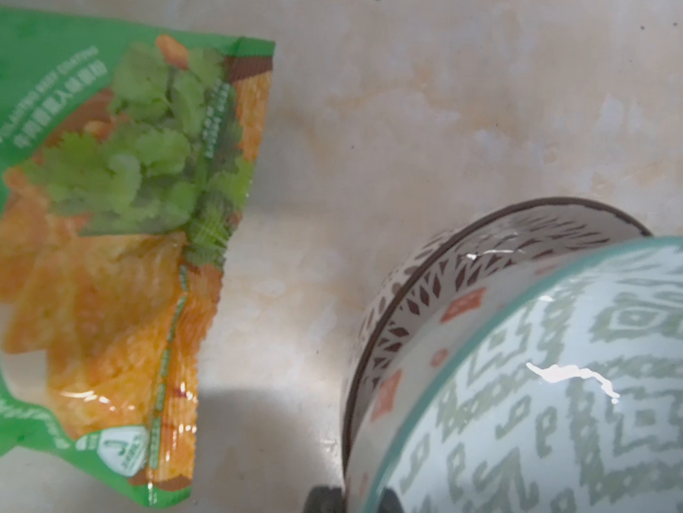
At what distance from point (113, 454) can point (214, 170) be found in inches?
3.12

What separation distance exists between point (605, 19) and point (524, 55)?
38 mm

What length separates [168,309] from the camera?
11.9 cm

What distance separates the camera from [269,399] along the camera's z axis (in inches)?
6.50

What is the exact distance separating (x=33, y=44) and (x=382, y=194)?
4.25 inches

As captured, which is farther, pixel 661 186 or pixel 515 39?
pixel 661 186

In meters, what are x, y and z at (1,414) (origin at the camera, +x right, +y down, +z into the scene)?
(-0.080, 0.035, 0.103)

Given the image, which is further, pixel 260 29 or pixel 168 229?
pixel 260 29

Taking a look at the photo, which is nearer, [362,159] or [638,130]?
[362,159]

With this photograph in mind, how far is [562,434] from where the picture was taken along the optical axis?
13.1cm

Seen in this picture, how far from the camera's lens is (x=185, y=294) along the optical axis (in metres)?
0.122

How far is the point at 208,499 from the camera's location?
0.167 meters

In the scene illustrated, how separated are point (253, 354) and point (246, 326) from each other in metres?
0.011

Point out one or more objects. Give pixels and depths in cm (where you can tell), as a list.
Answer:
- grey-green patterned bowl (600, 432): 13.3 cm
- brown-white lattice bowl (416, 296)

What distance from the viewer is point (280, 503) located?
0.578ft

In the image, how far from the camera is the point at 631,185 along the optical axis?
0.191 m

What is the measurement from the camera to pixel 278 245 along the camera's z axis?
15.3cm

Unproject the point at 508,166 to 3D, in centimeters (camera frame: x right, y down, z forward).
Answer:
(6.5, -3.3, 17.2)
